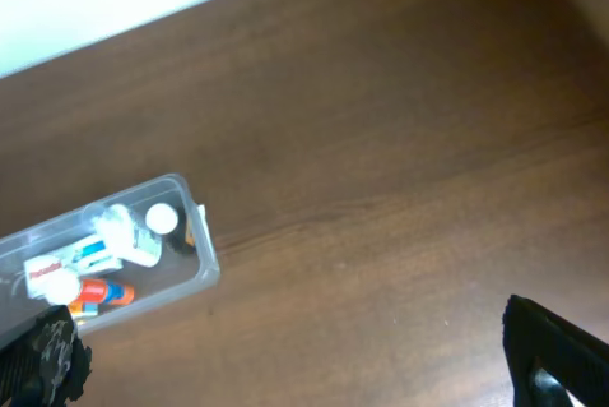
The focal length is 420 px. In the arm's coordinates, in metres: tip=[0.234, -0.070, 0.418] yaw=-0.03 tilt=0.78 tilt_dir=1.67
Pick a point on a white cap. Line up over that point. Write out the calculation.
White cap: at (63, 290)
Where the gripper would land: (318, 324)
Error right in the image ~ -0.251 m
Error up in the image ~ 0.030 m
Image right, in the arm's axes = (cos(yaw), sin(yaw)) = (cos(-0.03), sin(-0.03)) = (1.000, -0.030)
Image up, in the arm's axes = (-sin(yaw), cos(yaw)) = (0.030, 1.000)
Move = error right * image right + error up * image up = -0.251 * (1.000, -0.030) + 0.030 * (0.030, 1.000) = (-0.250, 0.038) m
Goal = tip + move = (0.234, -0.070) + (-0.250, 0.038) = (-0.016, -0.032) m
Distance to move = sqrt((-0.250)**2 + 0.038**2) = 0.253 m
Lined up already (within 0.02 m)? 0.253 >= 0.02, so no
